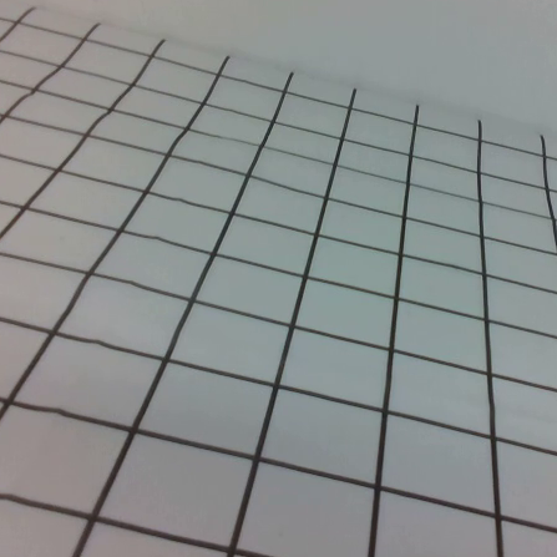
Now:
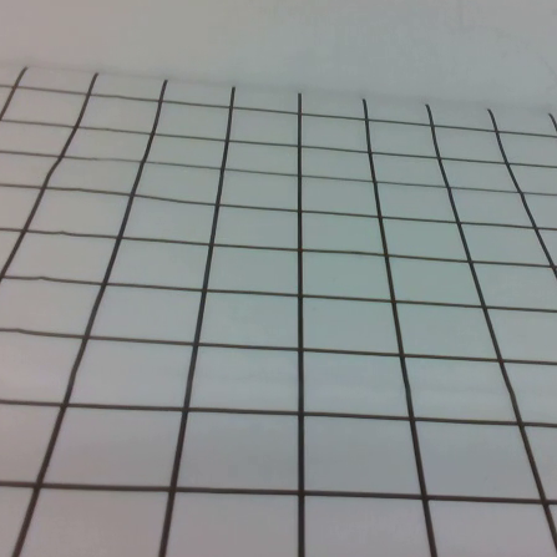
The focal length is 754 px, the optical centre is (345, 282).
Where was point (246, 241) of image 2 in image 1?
[350, 237]
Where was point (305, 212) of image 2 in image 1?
[410, 219]
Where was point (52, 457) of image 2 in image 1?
[149, 407]
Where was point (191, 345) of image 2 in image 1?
[287, 326]
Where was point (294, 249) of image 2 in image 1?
[395, 253]
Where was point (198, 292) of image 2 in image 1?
[299, 277]
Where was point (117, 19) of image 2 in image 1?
[258, 7]
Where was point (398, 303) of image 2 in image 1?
[491, 323]
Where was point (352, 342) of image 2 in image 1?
[441, 352]
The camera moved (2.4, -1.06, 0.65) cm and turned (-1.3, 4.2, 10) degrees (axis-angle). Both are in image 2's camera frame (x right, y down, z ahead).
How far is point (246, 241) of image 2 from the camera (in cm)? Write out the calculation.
In image 1: (350, 237)
Lens distortion: small
With the camera's turn undone = (350, 237) rotated by (1.3, -4.2, -10) degrees = (285, 224)
Parallax in x = 285 - 246 = 39 px
Pixels from centre = 285 - 345 = -60 px
Depth = (focal length * move right - pixels from centre * move ahead) / parallax = (754 * 2.4 - (-60) * 0.65) / 39 = (1809.6 - (-39)) / 39 = 1848.6 / 39 = 47.4 cm
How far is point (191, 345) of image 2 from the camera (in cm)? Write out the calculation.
In image 1: (287, 326)
Lens distortion: small
With the camera's turn undone = (287, 326) rotated by (1.3, -4.2, -10) degrees = (238, 324)
Parallax in x = 238 - 191 = 47 px
Pixels from centre = 238 - 345 = -107 px
Depth = (focal length * move right - pixels from centre * move ahead) / parallax = (754 * 2.4 - (-107) * 0.65) / 47 = (1809.6 - (-69.55)) / 47 = 1879.15 / 47 = 40.0 cm
